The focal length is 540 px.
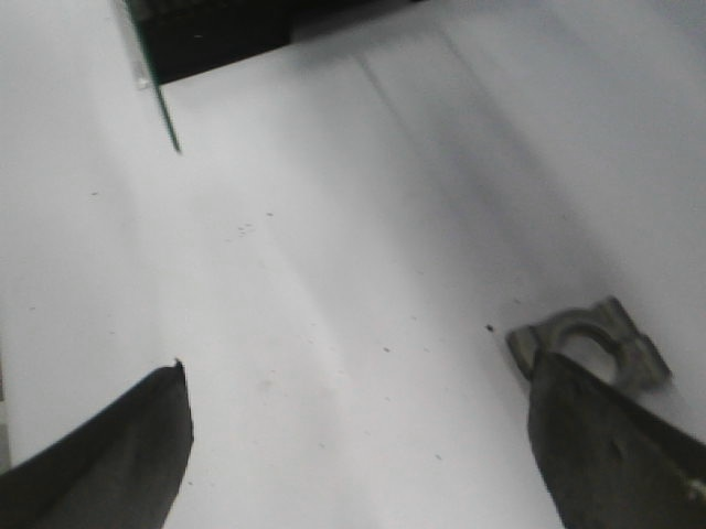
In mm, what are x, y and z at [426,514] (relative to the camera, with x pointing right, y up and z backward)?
(30, -102, -213)

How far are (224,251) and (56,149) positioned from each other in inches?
4.77

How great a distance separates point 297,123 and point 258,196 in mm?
53

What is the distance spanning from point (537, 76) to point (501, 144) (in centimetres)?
5.8

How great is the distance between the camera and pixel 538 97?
1.035 ft

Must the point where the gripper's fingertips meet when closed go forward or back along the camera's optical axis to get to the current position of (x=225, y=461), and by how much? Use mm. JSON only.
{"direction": "forward", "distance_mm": 108}

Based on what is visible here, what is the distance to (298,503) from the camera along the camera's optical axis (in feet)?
0.708

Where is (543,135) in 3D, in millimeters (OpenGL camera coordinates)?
(107, 65, -302)

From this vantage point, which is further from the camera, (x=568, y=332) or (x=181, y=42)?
(x=181, y=42)

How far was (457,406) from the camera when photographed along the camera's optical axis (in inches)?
9.17

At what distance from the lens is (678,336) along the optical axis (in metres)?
0.245

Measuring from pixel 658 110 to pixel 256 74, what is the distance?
23.3cm

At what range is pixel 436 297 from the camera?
0.257m

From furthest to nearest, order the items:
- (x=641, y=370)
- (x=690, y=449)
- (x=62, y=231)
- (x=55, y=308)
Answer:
(x=62, y=231) → (x=55, y=308) → (x=641, y=370) → (x=690, y=449)

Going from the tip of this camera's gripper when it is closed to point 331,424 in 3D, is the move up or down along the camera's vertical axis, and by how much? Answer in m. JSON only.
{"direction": "down", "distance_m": 0.041}

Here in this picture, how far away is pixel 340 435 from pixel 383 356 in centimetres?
3.9

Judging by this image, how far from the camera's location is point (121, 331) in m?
0.253

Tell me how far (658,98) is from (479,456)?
0.228 m

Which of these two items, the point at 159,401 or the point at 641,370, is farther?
the point at 641,370

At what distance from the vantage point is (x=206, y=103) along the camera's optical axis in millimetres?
321

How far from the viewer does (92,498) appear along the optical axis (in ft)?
0.251

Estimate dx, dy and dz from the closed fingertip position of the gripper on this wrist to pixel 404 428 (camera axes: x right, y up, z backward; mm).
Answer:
(20, -42, -112)

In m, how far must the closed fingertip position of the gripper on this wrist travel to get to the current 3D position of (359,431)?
0.120

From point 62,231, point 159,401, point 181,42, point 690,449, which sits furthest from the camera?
point 181,42

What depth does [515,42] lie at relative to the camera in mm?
338

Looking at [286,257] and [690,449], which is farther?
[286,257]

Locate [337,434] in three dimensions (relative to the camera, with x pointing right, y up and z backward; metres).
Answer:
(-0.005, -0.077, -0.228)
